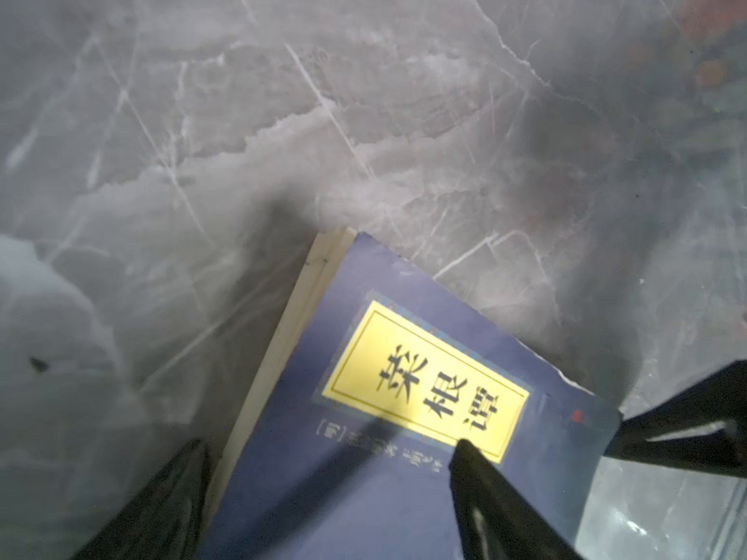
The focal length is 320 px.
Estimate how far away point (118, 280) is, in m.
0.089
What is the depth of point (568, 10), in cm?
18.2
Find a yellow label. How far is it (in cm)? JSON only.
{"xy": [403, 376], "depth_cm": 10.3}
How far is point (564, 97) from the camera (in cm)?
18.0
